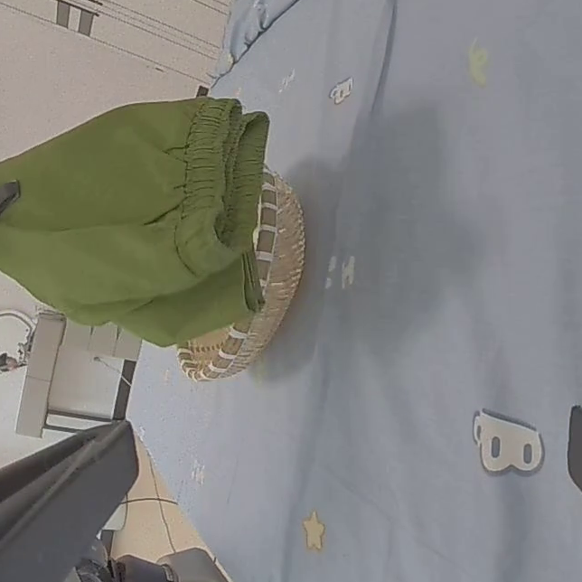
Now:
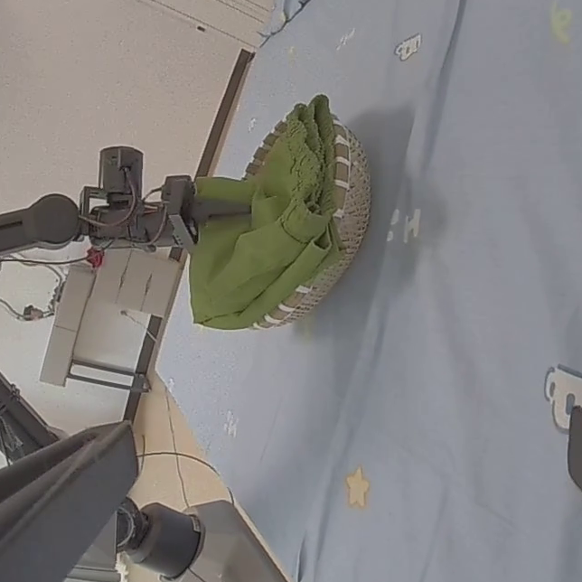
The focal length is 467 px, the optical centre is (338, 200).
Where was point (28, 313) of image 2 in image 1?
[1, 362]
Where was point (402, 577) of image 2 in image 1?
out of view
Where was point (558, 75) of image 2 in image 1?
[476, 117]
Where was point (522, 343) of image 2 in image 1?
[451, 387]
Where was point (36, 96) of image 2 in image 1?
out of view
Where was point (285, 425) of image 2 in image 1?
[245, 471]
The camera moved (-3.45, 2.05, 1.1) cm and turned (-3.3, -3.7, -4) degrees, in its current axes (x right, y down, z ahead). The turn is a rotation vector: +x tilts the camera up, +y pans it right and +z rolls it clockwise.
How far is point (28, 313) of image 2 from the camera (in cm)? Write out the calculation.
Match in image 1: (1, 362)
Lens distortion: too large to triangulate
Depth by eye ≈ 291.0 cm
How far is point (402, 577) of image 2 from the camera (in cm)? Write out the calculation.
Match in image 1: out of view, so can't triangulate
Depth by eye ≈ 29.2 cm
